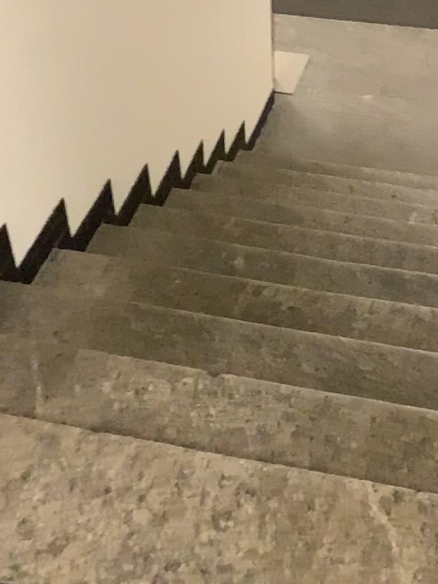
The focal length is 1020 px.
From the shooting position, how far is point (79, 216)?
3010 millimetres

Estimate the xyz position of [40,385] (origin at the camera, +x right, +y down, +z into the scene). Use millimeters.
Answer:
(-352, 183, 2054)

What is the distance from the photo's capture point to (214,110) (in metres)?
4.28

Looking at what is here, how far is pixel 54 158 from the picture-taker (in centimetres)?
277

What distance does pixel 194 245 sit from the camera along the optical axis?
3.07 m

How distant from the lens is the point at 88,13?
9.25 feet

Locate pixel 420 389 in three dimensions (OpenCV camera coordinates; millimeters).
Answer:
(433, 209, 2175)

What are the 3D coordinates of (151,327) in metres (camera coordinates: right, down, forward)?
(-0.16, 0.08, 2.39)

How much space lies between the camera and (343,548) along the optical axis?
1577mm

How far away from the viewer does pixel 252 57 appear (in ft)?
16.1

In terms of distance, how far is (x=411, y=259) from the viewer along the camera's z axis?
3123 millimetres

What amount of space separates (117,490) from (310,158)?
2975mm

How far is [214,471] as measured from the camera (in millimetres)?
1691
